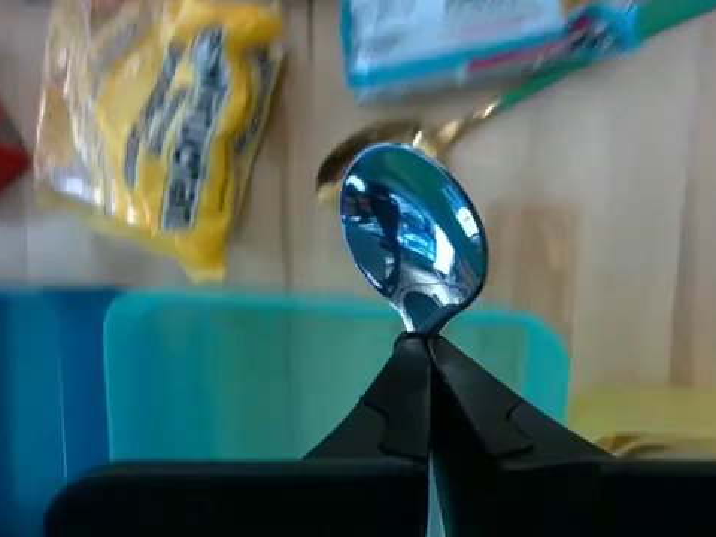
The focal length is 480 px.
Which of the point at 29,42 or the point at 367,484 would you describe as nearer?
the point at 367,484

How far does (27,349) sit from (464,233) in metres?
0.30

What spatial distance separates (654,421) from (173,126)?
24.9cm

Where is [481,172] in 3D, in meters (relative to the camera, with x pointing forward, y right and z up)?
(0.227, 0.058, 0.046)

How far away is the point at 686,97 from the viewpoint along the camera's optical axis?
8.01 inches

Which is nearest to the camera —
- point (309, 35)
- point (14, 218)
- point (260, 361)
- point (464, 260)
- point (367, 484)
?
point (367, 484)

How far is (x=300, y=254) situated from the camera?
25.2 cm

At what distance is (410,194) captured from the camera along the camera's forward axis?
11.5 centimetres

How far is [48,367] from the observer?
0.969ft

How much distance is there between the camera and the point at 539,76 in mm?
214

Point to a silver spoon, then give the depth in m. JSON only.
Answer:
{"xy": [409, 239], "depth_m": 0.113}

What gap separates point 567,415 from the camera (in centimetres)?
22.6

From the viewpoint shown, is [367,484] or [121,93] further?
[121,93]

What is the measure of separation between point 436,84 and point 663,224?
0.393 ft

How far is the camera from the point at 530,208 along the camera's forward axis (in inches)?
8.79

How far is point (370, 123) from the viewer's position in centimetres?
23.7

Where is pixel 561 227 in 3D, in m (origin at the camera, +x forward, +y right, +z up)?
(0.221, 0.095, 0.019)

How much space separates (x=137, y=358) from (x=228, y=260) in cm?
8.1
